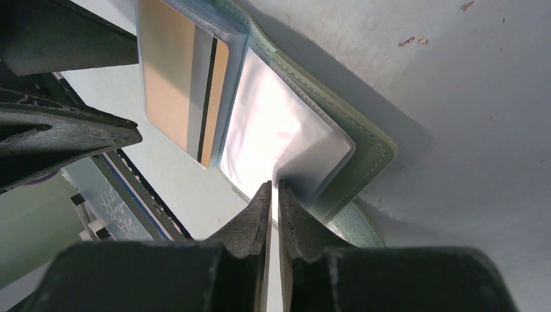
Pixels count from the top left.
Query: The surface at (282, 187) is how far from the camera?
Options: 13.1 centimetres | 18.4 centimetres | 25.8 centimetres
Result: 13.1 centimetres
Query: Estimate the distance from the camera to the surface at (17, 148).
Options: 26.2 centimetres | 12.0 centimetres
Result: 12.0 centimetres
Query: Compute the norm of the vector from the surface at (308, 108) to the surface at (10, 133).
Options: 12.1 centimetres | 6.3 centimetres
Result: 12.1 centimetres
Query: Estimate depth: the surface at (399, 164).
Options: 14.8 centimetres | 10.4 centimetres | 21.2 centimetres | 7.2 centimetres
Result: 10.4 centimetres
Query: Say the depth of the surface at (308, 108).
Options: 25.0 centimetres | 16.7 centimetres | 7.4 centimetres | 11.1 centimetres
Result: 11.1 centimetres
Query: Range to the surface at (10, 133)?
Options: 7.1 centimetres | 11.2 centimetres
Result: 11.2 centimetres
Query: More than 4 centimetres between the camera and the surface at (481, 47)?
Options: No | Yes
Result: Yes
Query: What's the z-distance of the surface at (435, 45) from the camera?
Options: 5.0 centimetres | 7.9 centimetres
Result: 7.9 centimetres
